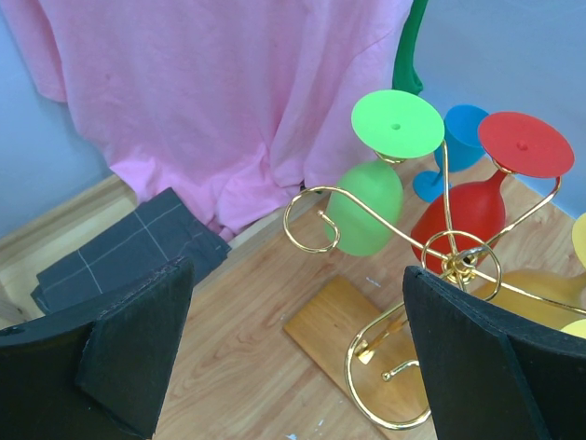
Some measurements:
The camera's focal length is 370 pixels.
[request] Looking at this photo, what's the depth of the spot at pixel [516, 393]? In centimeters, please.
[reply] approximately 7.0 cm
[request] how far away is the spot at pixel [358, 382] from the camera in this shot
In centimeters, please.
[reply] approximately 49.0 cm
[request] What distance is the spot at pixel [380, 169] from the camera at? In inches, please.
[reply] approximately 13.6 in
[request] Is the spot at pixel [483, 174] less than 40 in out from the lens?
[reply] yes
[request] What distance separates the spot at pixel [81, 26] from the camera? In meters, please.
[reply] approximately 0.390 m
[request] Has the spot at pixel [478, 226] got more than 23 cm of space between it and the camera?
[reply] yes
